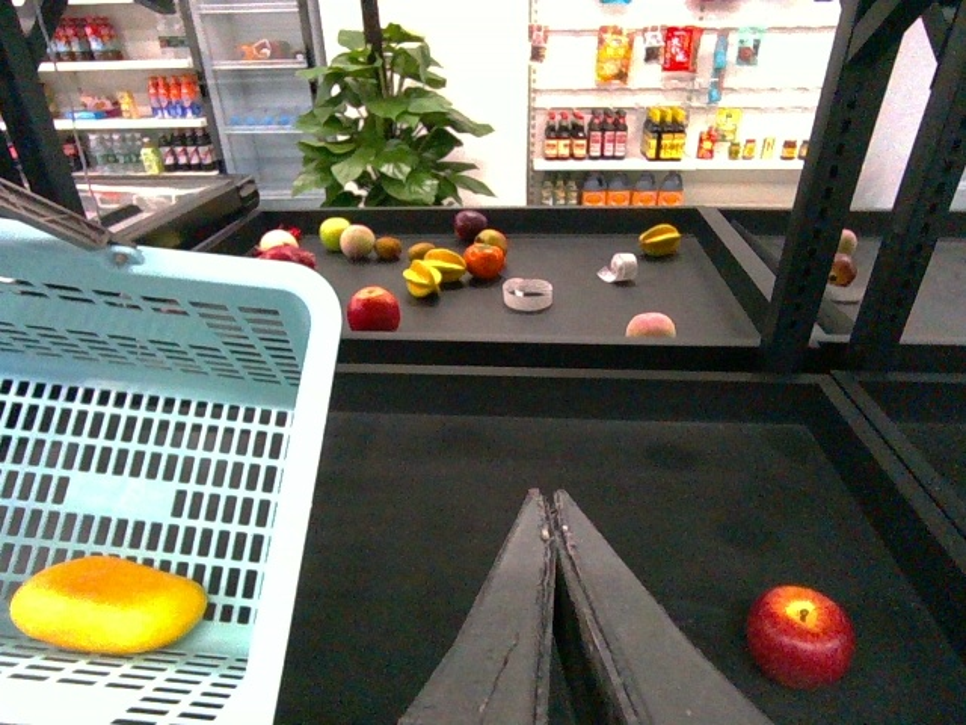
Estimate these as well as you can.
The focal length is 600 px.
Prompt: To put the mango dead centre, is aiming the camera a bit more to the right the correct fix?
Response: No

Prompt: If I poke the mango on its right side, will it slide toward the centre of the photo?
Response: No

